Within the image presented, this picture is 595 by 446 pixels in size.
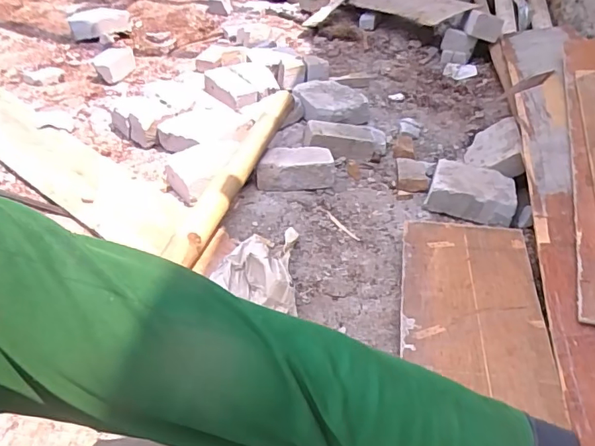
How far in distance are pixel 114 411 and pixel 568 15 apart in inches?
103.65

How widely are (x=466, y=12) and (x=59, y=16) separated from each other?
1761 millimetres

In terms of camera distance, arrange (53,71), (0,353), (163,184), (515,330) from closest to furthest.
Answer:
(0,353) → (515,330) → (163,184) → (53,71)

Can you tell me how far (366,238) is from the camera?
1.159 m

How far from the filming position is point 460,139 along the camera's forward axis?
157.8 centimetres

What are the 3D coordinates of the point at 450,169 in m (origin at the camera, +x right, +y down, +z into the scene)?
(0.426, -0.150, 1.354)

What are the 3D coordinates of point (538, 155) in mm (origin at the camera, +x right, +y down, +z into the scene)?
(608, -171, 1218)

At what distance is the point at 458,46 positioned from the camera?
2.088 meters

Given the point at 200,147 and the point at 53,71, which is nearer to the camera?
the point at 200,147

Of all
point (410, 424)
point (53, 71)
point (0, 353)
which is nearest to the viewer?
point (0, 353)

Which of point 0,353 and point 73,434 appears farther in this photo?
point 73,434

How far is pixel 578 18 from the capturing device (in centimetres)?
220.0

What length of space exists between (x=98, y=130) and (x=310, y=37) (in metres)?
1.085

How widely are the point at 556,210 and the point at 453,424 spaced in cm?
90.5

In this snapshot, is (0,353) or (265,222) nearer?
(0,353)

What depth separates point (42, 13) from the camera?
2.194 metres

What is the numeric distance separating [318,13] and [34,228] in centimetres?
237.0

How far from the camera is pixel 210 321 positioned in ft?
0.882

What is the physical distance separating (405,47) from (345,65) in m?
0.360

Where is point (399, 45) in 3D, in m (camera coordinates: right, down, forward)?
(0.455, -0.791, 2.172)

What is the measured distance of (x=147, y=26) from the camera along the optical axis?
2240 millimetres

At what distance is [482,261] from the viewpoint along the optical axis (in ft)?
3.281

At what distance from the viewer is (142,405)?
0.263 meters
